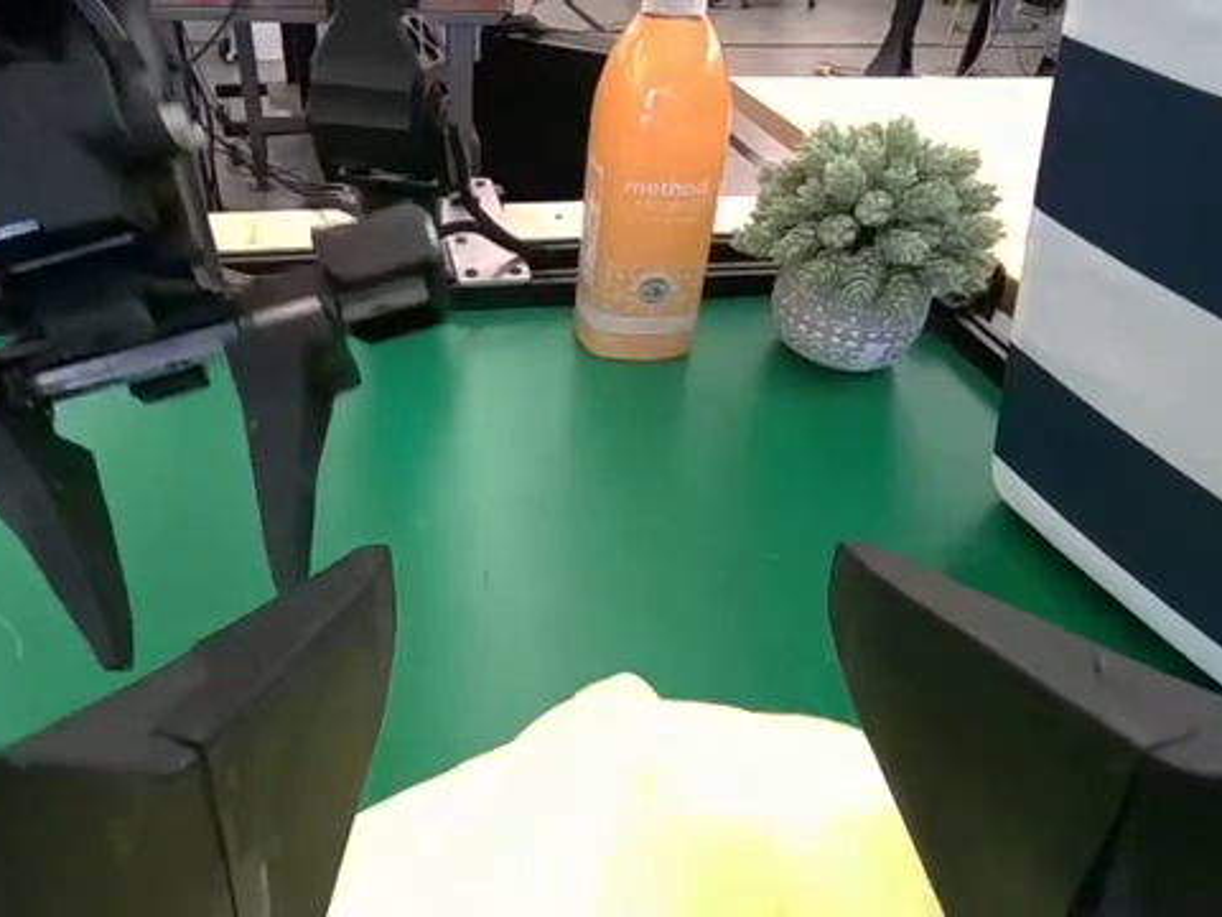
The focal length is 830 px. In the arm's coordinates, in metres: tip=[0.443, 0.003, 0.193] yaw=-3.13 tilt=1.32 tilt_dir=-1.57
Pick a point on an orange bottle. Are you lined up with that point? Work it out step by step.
Orange bottle: at (663, 110)
Going straight down, the gripper lands: below the picture
Error right in the picture ≈ 0.060 m
Error up in the picture ≈ 0.381 m
Picture right, in the arm's axes = (cos(yaw), sin(yaw)) = (cos(-3.13), sin(-3.13)) = (-1.000, -0.012)
Picture up, in the arm's axes = (-sin(yaw), cos(yaw)) = (0.012, -1.000)
Move = error right × picture right + error up × picture up = 0.060 × (-1.000, -0.012) + 0.381 × (0.012, -1.000) = (-0.055, -0.382) m
New position = tip + move = (0.443, 0.003) + (-0.055, -0.382) = (0.388, -0.379) m
Length of the move = √((-0.055)² + (-0.382)²) = 0.386 m
Lined up (within 0.02 m)? 0.386 ≥ 0.02, so no
